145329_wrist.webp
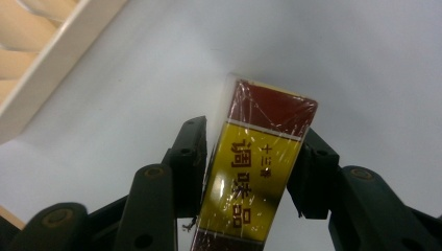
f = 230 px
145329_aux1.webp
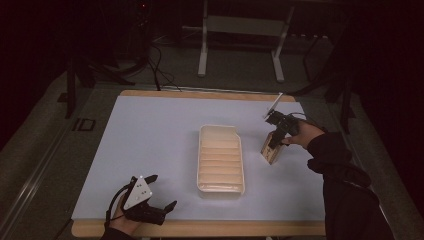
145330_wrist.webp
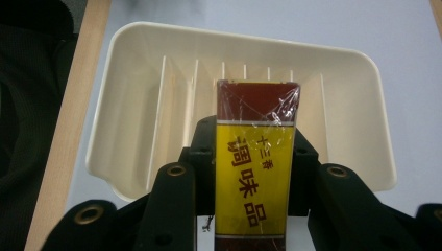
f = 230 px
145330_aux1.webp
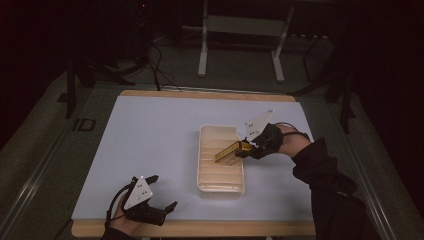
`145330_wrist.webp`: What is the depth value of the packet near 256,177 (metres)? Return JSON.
{"result_m": 0.073}
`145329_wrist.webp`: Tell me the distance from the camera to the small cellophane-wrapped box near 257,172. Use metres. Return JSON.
{"result_m": 0.076}
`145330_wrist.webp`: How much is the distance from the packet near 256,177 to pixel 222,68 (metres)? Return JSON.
{"result_m": 0.171}
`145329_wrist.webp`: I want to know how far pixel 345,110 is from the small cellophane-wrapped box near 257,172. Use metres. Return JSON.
{"result_m": 0.139}
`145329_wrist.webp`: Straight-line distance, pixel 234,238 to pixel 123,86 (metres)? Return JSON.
{"result_m": 0.148}
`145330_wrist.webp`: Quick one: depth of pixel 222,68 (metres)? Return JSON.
{"result_m": 0.228}
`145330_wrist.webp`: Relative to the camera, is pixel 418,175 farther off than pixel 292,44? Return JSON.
{"result": true}
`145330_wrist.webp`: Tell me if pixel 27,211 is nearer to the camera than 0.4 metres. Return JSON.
{"result": true}
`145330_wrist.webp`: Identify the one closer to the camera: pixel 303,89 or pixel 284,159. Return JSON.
{"result": "pixel 284,159"}
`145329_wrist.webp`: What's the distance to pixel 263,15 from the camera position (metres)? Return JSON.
{"result_m": 0.165}
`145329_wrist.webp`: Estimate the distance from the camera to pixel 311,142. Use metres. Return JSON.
{"result_m": 0.083}
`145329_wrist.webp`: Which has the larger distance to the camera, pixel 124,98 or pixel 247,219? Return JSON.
{"result": "pixel 124,98"}
